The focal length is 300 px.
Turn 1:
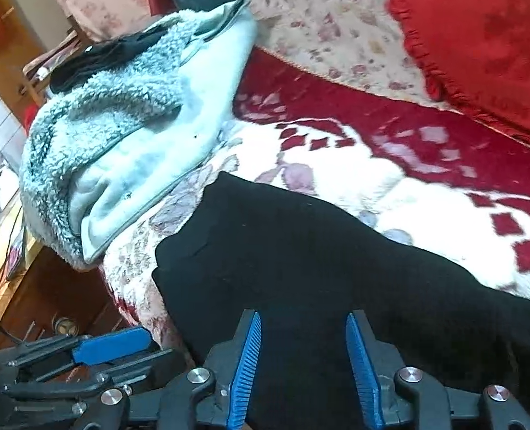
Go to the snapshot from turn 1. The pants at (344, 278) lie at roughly 0.169 meters from the camera.
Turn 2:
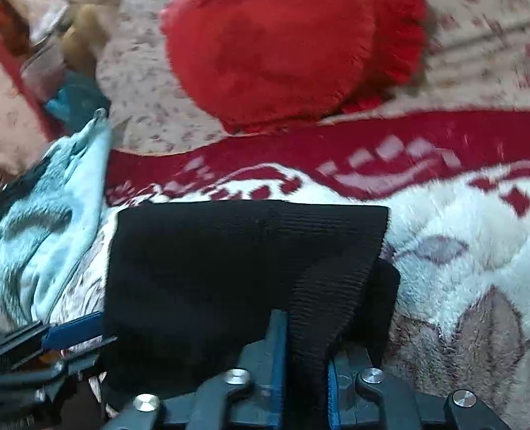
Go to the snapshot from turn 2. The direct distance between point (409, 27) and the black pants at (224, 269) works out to 0.372 meters.
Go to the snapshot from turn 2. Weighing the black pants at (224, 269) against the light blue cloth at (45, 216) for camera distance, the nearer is the black pants.
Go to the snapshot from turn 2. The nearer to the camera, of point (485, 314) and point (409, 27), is point (485, 314).
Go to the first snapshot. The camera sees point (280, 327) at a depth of 0.168 meters.
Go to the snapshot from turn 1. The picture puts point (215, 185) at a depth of 0.267 meters.
